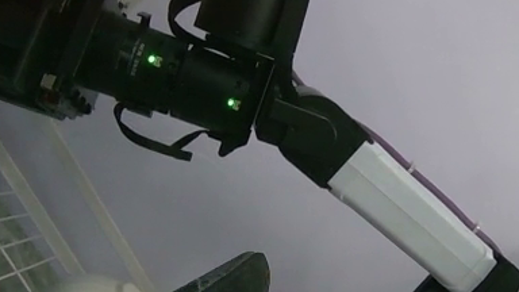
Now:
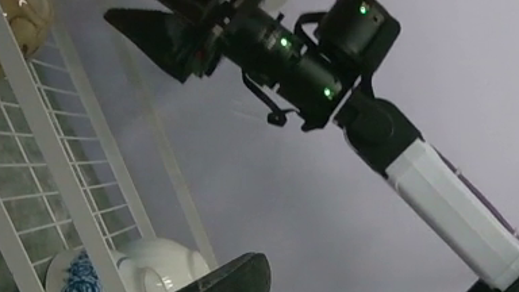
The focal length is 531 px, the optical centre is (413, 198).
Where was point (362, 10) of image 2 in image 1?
moved
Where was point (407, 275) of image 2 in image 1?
[375, 288]
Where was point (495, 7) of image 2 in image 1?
[427, 3]
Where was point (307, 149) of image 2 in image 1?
[251, 173]
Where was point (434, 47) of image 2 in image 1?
[369, 52]
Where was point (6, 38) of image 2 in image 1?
out of view
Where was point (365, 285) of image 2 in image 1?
out of view
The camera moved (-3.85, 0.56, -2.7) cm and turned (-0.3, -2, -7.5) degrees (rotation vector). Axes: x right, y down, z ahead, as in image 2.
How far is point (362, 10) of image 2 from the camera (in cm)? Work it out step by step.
Same point in image 1: it moved, so can't triangulate
Estimated depth ≈ 49.6 cm
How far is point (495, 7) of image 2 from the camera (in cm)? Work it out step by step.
Same point in image 1: (427, 3)
Lens distortion: small
Without the rotation = (427, 3) rotated by (0.3, 2, 7.5) degrees = (471, 4)
Disparity in x = 471 - 495 = -24 px
Pixels from centre = 471 - 413 = 58 px
Depth = (focal length * move right - pixels from centre * move ahead) / disparity = (531 * (-3.85) - 58 * (-2.7)) / (-24) = (-2044.35 - (-156.6)) / (-24) = -1887.75 / (-24) = 78.7 cm
